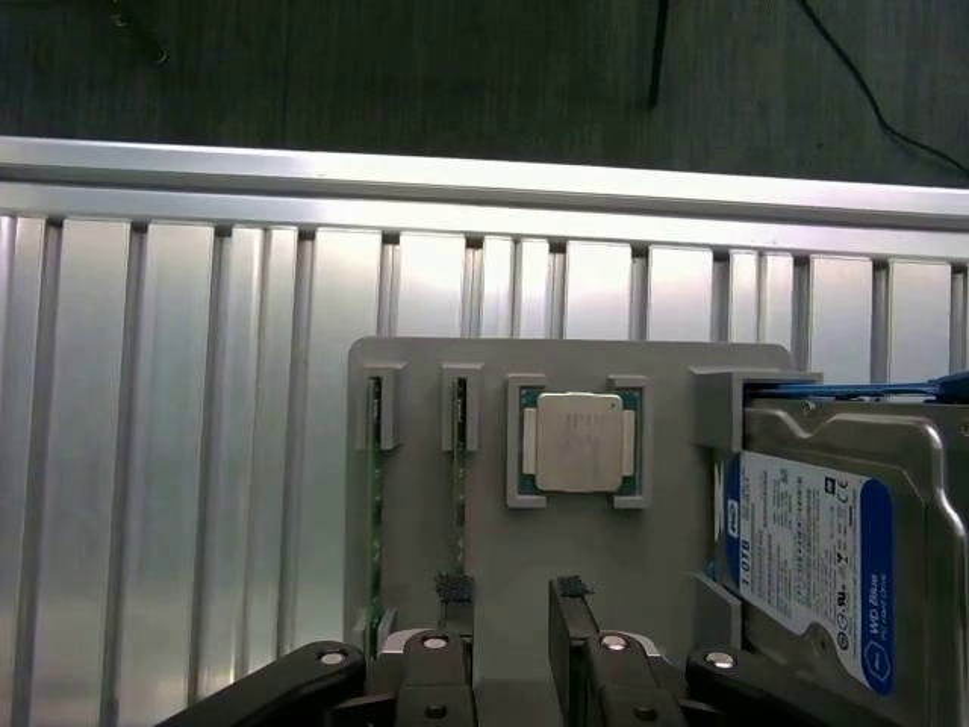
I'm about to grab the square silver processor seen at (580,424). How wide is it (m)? 0.038m
